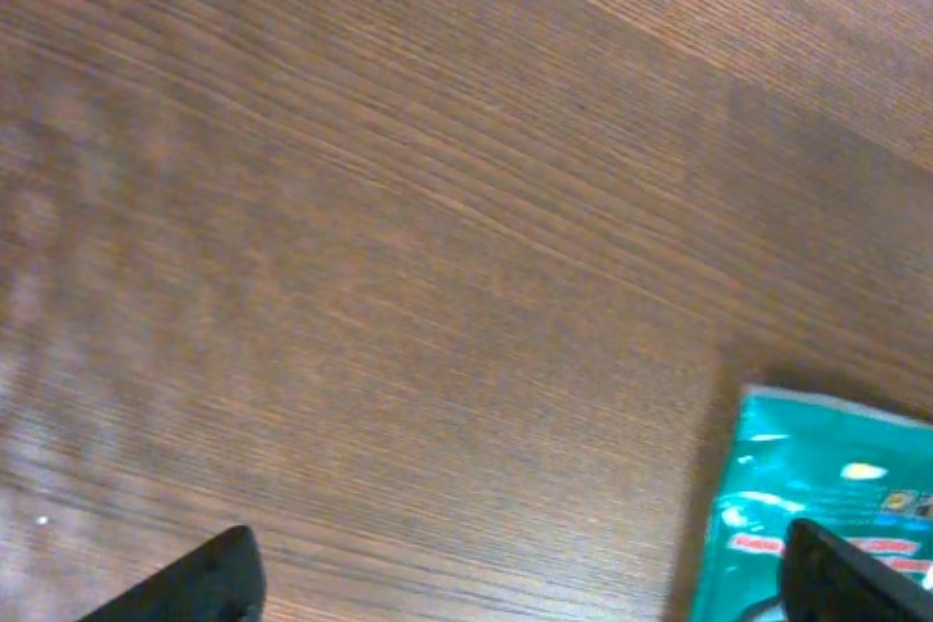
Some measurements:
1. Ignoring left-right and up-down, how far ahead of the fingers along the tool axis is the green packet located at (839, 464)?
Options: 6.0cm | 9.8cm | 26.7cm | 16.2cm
16.2cm
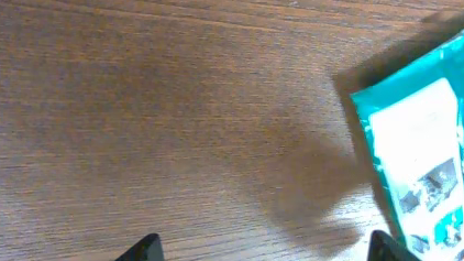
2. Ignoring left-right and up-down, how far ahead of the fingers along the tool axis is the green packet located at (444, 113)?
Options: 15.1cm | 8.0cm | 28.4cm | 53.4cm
15.1cm
